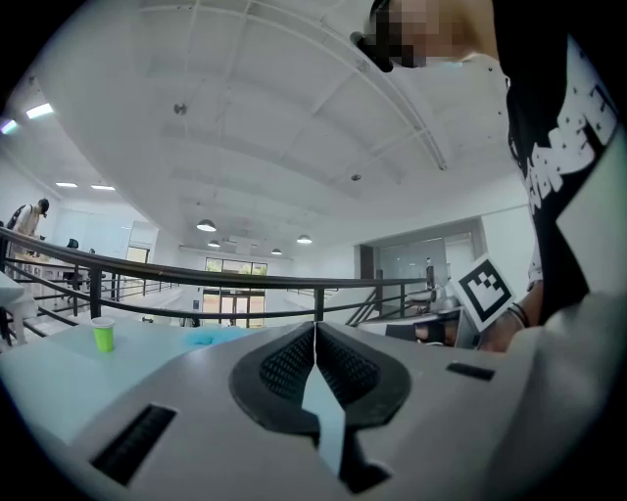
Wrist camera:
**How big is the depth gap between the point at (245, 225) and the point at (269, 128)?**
4.01 meters

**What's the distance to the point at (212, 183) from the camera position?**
3.70 meters

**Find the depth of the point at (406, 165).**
3.08 meters

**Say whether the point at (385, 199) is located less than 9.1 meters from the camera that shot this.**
Yes

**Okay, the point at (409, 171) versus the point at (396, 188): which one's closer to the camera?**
The point at (409, 171)

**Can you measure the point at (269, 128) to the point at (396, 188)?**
3.60 meters

